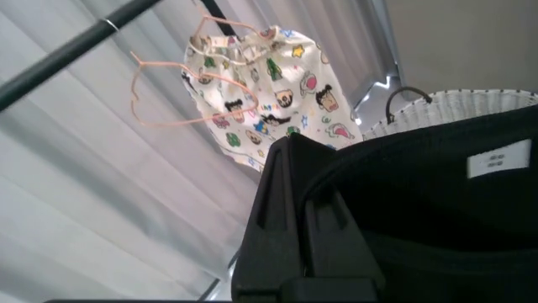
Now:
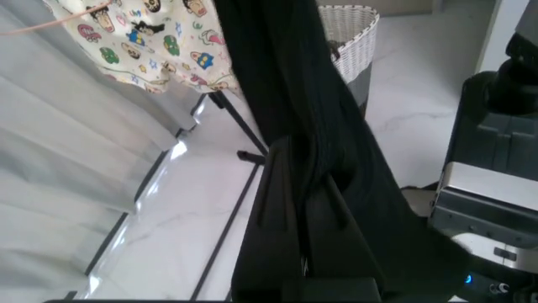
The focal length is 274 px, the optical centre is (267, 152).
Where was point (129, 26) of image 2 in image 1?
[258, 118]
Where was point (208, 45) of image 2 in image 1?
[333, 137]
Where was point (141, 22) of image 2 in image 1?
[270, 115]
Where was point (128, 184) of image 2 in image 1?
[225, 250]
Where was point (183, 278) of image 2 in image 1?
out of view
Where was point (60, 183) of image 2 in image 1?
[170, 241]
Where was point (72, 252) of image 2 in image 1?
out of view
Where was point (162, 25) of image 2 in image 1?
[289, 118]
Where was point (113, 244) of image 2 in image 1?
out of view
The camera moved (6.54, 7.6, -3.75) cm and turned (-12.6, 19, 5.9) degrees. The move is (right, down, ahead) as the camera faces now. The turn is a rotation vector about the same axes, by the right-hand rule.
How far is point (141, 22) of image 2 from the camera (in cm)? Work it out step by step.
In image 1: (270, 115)
Lens distortion: small
Corrected for the turn = (270, 115) rotated by (12.6, -19, -5.9) degrees = (165, 51)
Disparity in y = 51 - 22 = 29 px
Pixels from centre = 51 - 152 = -101 px
Depth = (focal length * move down - pixels from centre * move ahead) / disparity = (274 * 7.6 - (-101) * (-3.75)) / 29 = (2082.4 - 378.75) / 29 = 1703.65 / 29 = 58.7 cm
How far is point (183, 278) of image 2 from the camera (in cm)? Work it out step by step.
In image 1: out of view, so can't triangulate
Depth by eye: about 112.0 cm
